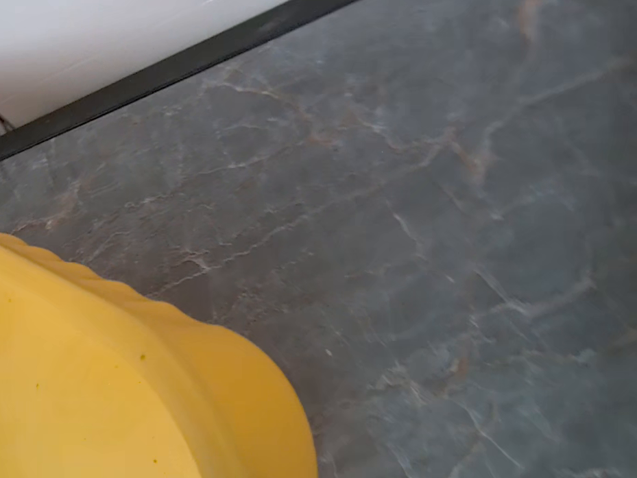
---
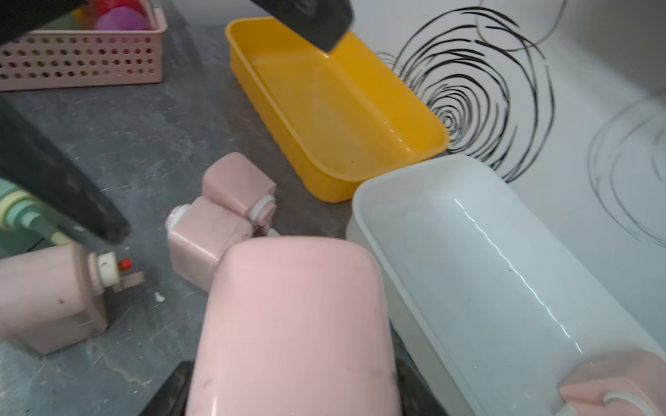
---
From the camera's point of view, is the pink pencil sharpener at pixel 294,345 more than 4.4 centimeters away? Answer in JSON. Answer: {"answer": true}
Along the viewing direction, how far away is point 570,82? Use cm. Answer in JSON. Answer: {"answer_cm": 48.6}
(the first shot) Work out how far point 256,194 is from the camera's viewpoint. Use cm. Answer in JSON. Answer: {"answer_cm": 23.9}
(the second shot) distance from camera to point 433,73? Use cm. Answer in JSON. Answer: {"answer_cm": 62.7}
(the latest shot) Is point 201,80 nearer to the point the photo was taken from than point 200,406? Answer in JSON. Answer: {"answer": false}
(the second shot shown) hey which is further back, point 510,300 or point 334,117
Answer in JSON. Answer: {"answer": "point 334,117"}
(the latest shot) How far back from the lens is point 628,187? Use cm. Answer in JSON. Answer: {"answer_cm": 47.3}
